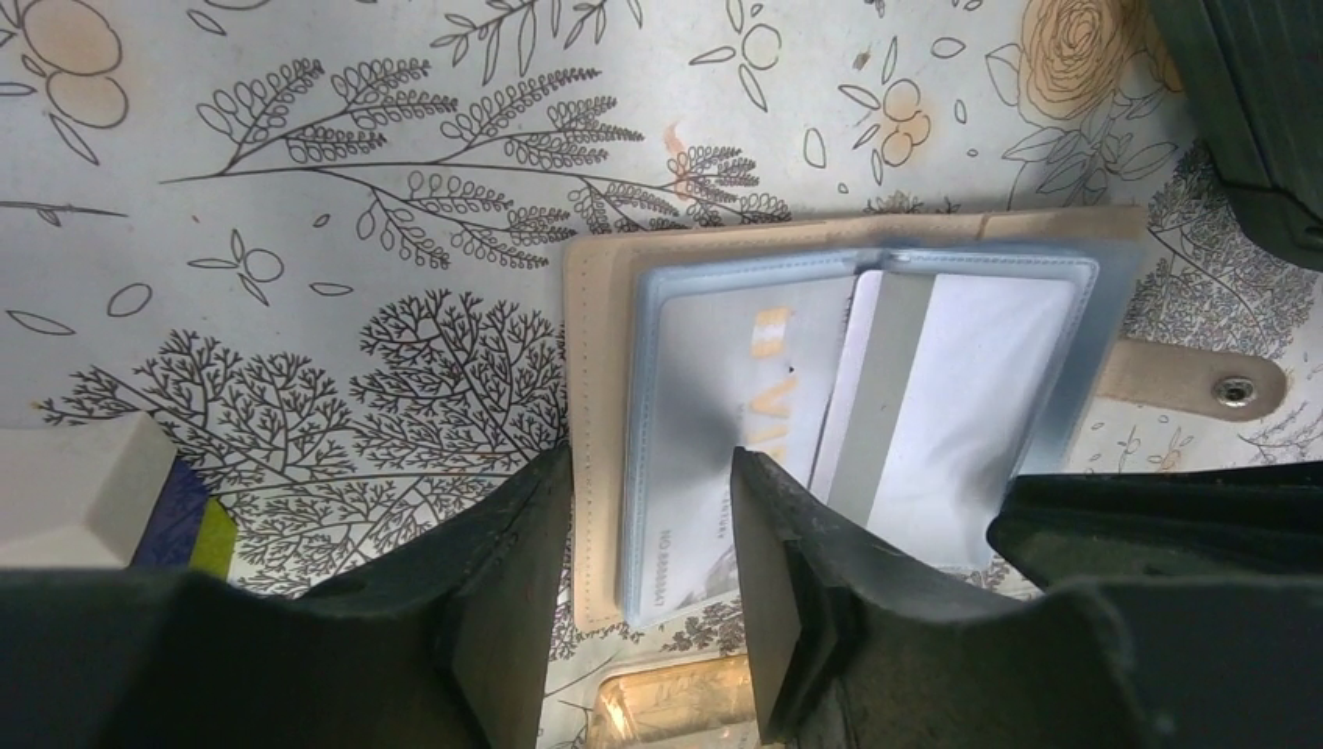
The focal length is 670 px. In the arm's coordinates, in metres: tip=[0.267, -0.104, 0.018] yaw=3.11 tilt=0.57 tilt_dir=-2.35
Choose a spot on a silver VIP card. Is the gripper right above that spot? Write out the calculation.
Silver VIP card: at (737, 358)
Spot straight below the gripper: (654, 466)
Error right in the picture ≈ 0.017 m
Error up in the picture ≈ 0.025 m
Picture right, in the arm's axes = (cos(yaw), sin(yaw)) = (cos(3.11), sin(3.11)) = (-1.000, 0.032)
Picture up, in the arm's axes = (-sin(yaw), cos(yaw)) = (-0.032, -1.000)
Move = error right × picture right + error up × picture up = 0.017 × (-1.000, 0.032) + 0.025 × (-0.032, -1.000) = (-0.018, -0.024) m
New position = tip + move = (0.267, -0.104) + (-0.018, -0.024) = (0.249, -0.128) m
Length of the move = √((-0.018)² + (-0.024)²) = 0.030 m
Lined up (within 0.02 m)? 0.030 ≥ 0.02, so no
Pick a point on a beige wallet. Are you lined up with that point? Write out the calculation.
Beige wallet: at (1159, 375)
Spot straight below the gripper: (654, 466)
Error right in the picture ≈ 0.153 m
Error up in the picture ≈ -0.001 m
Picture right, in the arm's axes = (cos(yaw), sin(yaw)) = (cos(3.11), sin(3.11)) = (-1.000, 0.032)
Picture up, in the arm's axes = (-sin(yaw), cos(yaw)) = (-0.032, -1.000)
Move = error right × picture right + error up × picture up = 0.153 × (-1.000, 0.032) + (-0.001) × (-0.032, -1.000) = (-0.153, 0.006) m
New position = tip + move = (0.267, -0.104) + (-0.153, 0.006) = (0.114, -0.098) m
Length of the move = √((-0.153)² + 0.006²) = 0.153 m
Lined up (within 0.02 m)? 0.153 ≥ 0.02, so no
